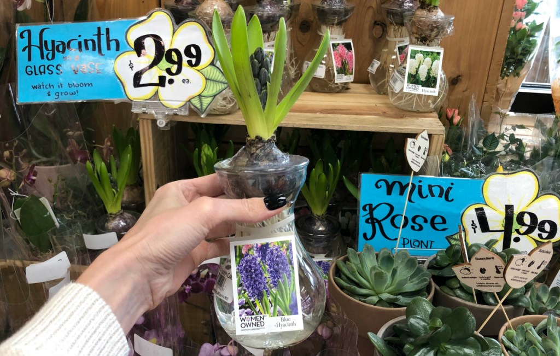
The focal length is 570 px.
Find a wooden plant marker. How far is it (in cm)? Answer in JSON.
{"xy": [415, 163], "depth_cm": 54.5}
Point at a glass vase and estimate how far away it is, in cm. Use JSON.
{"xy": [281, 224], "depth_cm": 43.6}
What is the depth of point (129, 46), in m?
0.594
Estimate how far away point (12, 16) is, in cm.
65.3
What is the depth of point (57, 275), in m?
0.604
